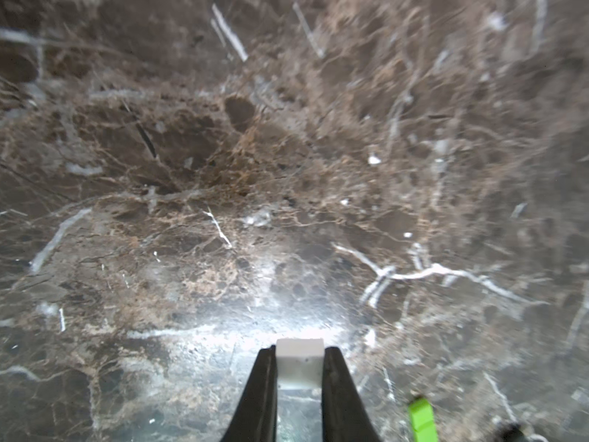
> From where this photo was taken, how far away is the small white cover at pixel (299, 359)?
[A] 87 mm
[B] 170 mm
A
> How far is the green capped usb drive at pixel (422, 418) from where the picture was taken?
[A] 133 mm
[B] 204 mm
B
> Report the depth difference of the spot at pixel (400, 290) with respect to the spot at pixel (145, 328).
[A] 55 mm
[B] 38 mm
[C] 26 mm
B
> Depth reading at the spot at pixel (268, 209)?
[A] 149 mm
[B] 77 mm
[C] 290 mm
A
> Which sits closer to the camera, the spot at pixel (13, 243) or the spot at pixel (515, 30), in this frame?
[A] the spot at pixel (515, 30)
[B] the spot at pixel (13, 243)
B
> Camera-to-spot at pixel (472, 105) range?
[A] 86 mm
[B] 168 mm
B
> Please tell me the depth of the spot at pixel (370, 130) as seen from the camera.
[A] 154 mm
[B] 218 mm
A
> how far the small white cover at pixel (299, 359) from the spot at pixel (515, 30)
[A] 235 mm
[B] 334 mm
A
